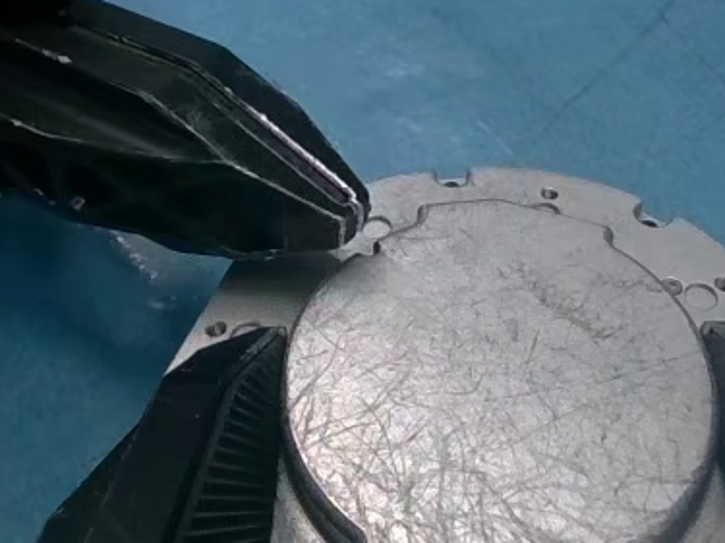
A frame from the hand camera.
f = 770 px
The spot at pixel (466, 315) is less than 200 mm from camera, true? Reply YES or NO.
YES
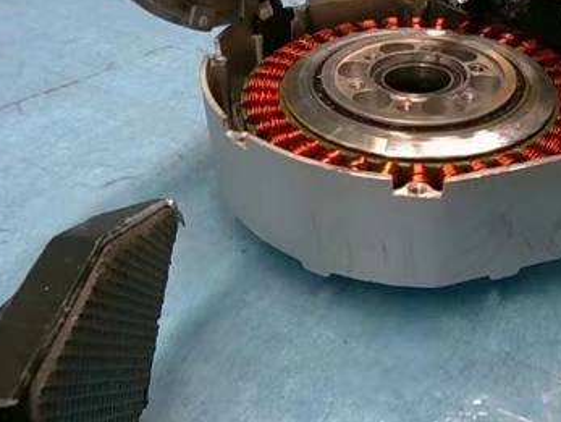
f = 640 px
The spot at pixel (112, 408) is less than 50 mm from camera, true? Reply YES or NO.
NO
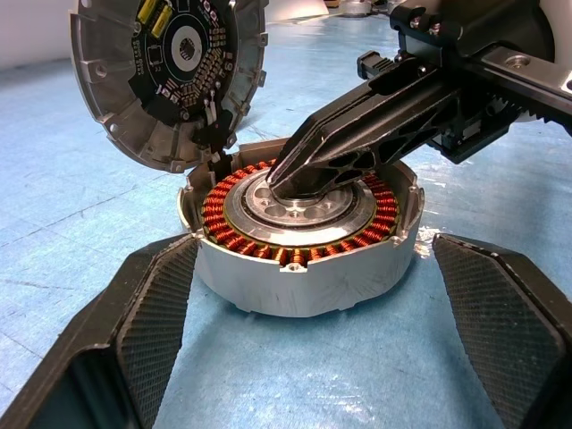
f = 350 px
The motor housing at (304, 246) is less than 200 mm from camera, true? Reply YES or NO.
YES
